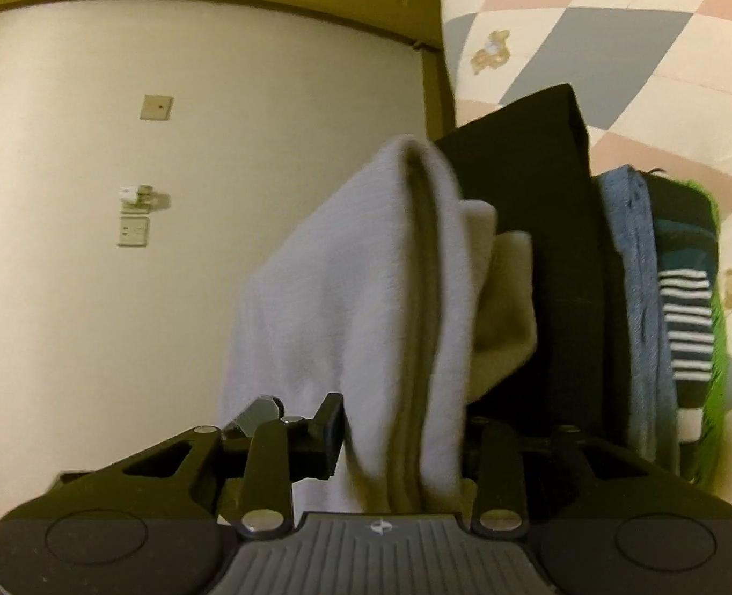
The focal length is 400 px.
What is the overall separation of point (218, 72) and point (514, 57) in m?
1.39

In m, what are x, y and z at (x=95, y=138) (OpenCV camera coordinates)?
(-0.936, -0.555, 1.077)

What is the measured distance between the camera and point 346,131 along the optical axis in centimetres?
155.8

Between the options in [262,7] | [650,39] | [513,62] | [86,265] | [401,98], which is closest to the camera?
[650,39]

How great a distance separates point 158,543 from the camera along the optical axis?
0.05 metres

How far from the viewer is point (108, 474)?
0.06m

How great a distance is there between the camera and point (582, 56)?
23.9cm

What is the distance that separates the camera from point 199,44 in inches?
49.54

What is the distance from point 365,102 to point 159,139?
0.88m

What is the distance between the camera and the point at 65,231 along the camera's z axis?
1.03m

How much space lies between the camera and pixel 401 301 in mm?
106

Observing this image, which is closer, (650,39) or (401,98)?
(650,39)

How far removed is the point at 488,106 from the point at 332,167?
4.079 ft

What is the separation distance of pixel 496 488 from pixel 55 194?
147.4 centimetres

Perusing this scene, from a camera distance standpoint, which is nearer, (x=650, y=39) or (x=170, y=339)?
(x=650, y=39)

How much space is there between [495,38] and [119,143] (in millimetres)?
1296

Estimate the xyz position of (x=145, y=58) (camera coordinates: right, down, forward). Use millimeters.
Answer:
(-838, -904, 1152)

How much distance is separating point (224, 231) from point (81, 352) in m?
0.64

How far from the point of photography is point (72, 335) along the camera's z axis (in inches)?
40.70

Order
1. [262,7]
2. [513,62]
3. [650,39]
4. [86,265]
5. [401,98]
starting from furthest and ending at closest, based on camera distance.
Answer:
[401,98], [262,7], [86,265], [513,62], [650,39]

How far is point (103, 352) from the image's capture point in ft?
3.55

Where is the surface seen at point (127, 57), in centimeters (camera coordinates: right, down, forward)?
(-90.4, -90.5, 111.3)

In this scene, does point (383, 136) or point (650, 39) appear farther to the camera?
point (383, 136)
